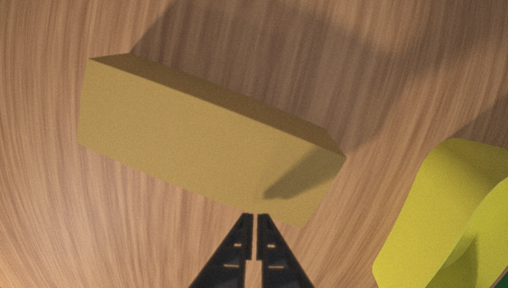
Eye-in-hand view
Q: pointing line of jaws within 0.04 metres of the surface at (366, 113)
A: no
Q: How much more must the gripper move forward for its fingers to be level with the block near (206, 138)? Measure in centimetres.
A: 0.6 centimetres in the pointing direction.
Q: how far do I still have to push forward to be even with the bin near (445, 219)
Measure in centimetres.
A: About 0.5 centimetres, forward only.
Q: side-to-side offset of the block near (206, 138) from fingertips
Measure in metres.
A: Should be 0.021 metres to the left.
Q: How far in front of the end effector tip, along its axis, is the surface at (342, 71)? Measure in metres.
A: 0.047 metres ahead.
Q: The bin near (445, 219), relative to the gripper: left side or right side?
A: The bin near (445, 219)? right.
